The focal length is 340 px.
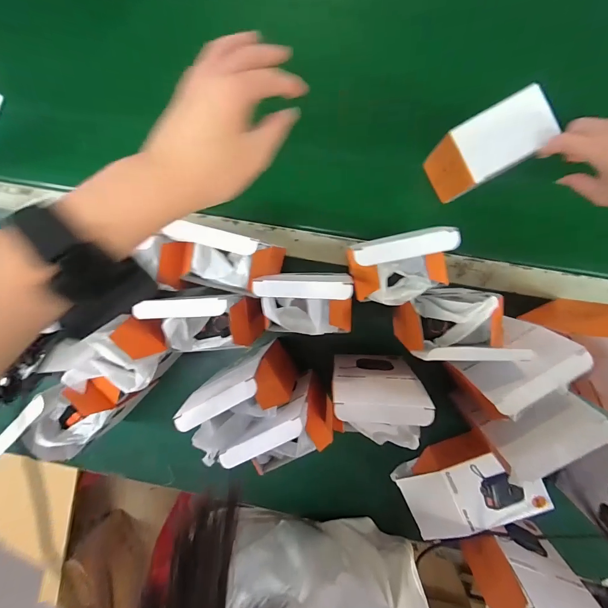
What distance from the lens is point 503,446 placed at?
35.1 centimetres

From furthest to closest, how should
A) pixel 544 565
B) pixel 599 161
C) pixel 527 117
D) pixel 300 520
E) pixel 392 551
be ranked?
pixel 300 520 > pixel 392 551 > pixel 544 565 > pixel 527 117 > pixel 599 161

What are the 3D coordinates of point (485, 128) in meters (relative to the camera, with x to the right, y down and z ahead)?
(0.188, -0.182, 0.354)

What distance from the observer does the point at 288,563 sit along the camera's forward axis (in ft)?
1.397

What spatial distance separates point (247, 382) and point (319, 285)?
0.120m

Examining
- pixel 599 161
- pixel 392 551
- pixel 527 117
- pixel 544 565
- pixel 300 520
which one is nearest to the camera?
pixel 599 161

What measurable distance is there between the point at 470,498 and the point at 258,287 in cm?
39.3

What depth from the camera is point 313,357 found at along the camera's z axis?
0.520 meters

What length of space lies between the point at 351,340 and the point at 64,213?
16.17 inches

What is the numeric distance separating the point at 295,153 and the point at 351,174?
0.324 ft

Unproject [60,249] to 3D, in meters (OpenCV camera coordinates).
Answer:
(-0.113, -0.025, 0.159)

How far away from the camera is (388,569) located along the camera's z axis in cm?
44.5

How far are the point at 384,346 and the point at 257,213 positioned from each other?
300 millimetres

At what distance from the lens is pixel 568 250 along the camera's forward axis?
0.518 meters

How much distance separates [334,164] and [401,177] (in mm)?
112

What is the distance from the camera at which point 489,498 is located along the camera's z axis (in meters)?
0.443

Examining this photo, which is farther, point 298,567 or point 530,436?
point 298,567

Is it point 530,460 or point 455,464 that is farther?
point 455,464

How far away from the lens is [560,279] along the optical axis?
47.1 cm

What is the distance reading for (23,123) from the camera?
0.554 meters

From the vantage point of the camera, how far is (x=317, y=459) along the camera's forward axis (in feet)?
1.852

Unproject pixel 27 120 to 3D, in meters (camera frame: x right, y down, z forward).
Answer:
(-0.450, -0.298, 0.556)

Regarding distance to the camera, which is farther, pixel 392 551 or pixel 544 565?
pixel 392 551
